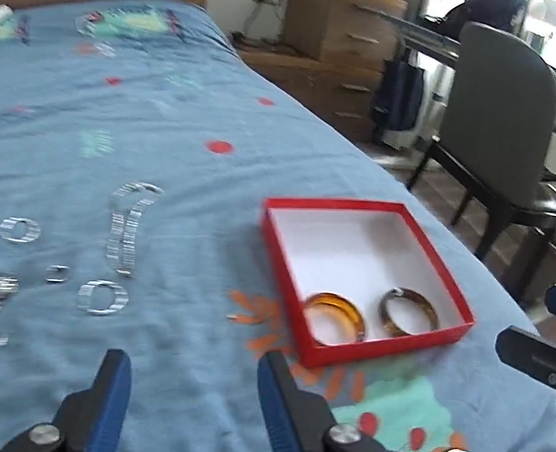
How far are the surface at (77,346) and the surface at (442,266) from each other? [inches] Return JSON.
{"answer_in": 16.0}
How far are the surface at (185,112) and the surface at (250,49) from each other? [inches] Return JSON.
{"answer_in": 44.2}
How far are the surface at (223,143) and the surface at (171,277) from each other? [inches] Return JSON.
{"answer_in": 13.1}
Please compare the surface at (171,277) and the surface at (282,428) and say which is nearer to the camera. Return JSON.
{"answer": "surface at (282,428)"}
Of the surface at (77,346) and the surface at (185,112), which has the smaller depth? Return JSON.
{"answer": "surface at (77,346)"}
Please tell me whether the surface at (442,266) or the surface at (250,49) is farther from the camera. Return JSON.
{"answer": "surface at (250,49)"}
Depth of the surface at (223,143) from the viewer? [inches] Return JSON.
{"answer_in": 25.7}
